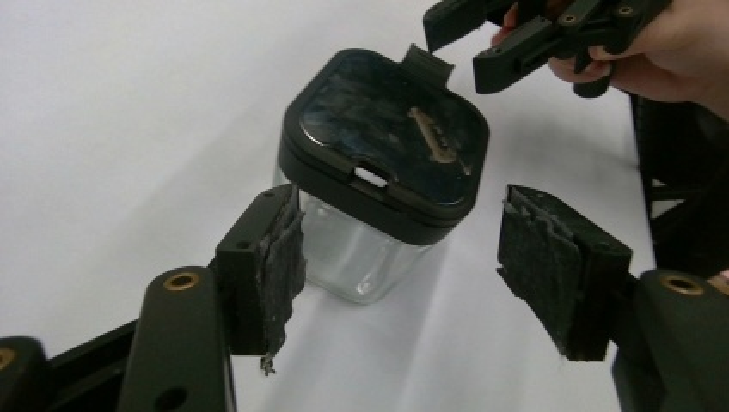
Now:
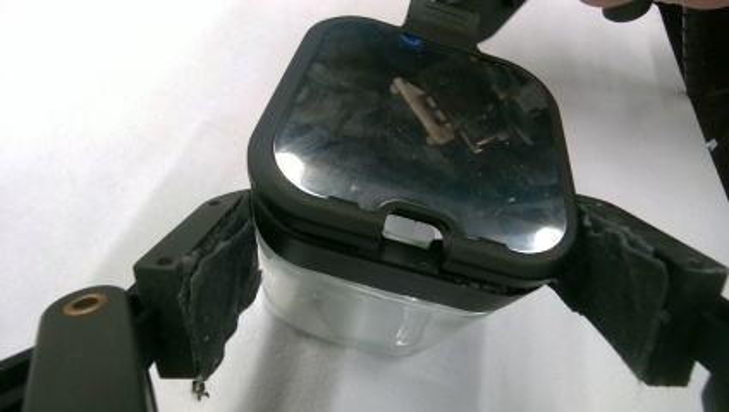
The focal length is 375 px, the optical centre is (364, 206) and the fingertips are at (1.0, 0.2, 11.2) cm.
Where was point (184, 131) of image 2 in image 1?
[227, 115]
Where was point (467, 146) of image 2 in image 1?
[417, 140]
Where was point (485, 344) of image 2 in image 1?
[428, 312]
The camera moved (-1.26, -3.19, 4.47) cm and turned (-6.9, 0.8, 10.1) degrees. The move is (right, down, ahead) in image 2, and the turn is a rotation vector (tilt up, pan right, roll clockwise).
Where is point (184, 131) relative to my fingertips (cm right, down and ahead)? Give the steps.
Match in image 1: (227, 115)
Lens distortion: small
Corrected for the turn = (227, 115) rotated by (6.9, -0.8, -10.1) degrees = (198, 92)
Disparity in y = 92 - 131 = -39 px
Pixels from centre = 92 - 206 = -114 px
Depth = (focal length * move down - pixels from centre * move ahead) / disparity = (375 * (-3.19) - (-114) * 4.47) / (-39) = (-1196.25 - (-509.58)) / (-39) = -686.67 / (-39) = 17.6 cm
Right of the camera = (x - centre x) * depth / focal length = (184 - 364) * 17.6 / 375 = -8.4 cm
Down from the camera = (y - centre y) * depth / focal length = (131 - 206) * 17.6 / 375 = -3.5 cm
Offset = (right, down, depth) - fingertips = (-8.4, -3.5, 17.6) - (1.0, 0.2, 11.2) = (-9.4, -3.7, 6.4) cm
Between the fingers? no
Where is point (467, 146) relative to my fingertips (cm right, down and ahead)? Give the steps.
Match in image 1: (417, 140)
Lens distortion: small
Corrected for the turn = (417, 140) rotated by (6.9, -0.8, -10.1) degrees = (396, 84)
Disparity in x = 396 - 467 = -71 px
Pixels from centre = 396 - 364 = 32 px
Depth = (focal length * move right - pixels from centre * move ahead) / disparity = (375 * (-1.26) - 32 * 4.47) / (-71) = (-472.5 - 143.04) / (-71) = -615.54 / (-71) = 8.7 cm
Right of the camera = (x - centre x) * depth / focal length = (467 - 364) * 8.7 / 375 = 2.4 cm
Down from the camera = (y - centre y) * depth / focal length = (146 - 206) * 8.7 / 375 = -1.4 cm
Offset = (right, down, depth) - fingertips = (2.4, -1.4, 8.7) - (1.0, 0.2, 11.2) = (1.4, -1.6, -2.5) cm
Between the fingers? no
